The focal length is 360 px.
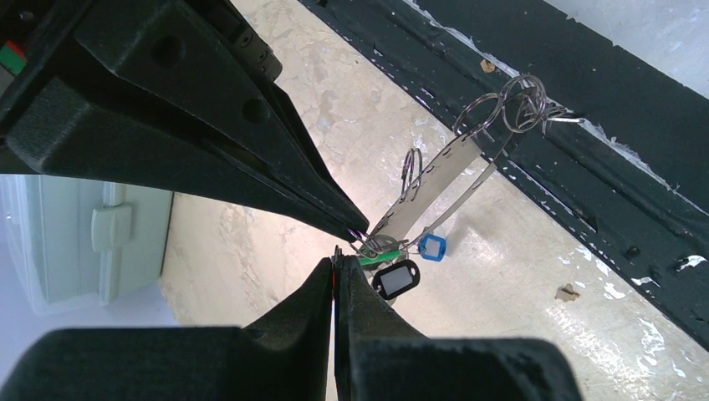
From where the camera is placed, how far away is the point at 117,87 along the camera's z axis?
0.290ft

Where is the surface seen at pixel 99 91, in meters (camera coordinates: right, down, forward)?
(-0.062, -0.027, 0.085)

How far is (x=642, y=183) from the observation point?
23.2cm

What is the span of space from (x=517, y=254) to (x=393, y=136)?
0.510ft

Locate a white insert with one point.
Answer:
(396,278)

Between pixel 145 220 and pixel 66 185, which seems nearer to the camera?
pixel 66 185

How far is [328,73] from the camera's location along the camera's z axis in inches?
15.39

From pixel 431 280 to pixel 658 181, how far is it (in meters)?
0.194

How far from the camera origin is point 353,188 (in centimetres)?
39.5

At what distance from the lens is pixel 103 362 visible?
3.2 cm

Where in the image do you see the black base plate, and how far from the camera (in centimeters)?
(603, 159), 24.3 centimeters

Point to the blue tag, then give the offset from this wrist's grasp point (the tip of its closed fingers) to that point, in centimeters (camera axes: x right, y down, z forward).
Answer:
[431, 246], offset (7.5, 1.6, 18.7)

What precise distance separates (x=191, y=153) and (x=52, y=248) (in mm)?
653

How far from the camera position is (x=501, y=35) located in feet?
0.878

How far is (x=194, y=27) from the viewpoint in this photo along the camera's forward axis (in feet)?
0.273

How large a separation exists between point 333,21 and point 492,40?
17.7 centimetres

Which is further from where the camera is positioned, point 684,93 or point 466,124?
point 466,124

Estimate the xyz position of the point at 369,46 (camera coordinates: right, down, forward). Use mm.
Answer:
(10, -153, 349)

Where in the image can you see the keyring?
(442, 171)

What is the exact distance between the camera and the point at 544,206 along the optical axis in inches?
10.78

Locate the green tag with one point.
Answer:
(371,261)

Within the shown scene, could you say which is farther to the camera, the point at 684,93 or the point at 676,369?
the point at 676,369
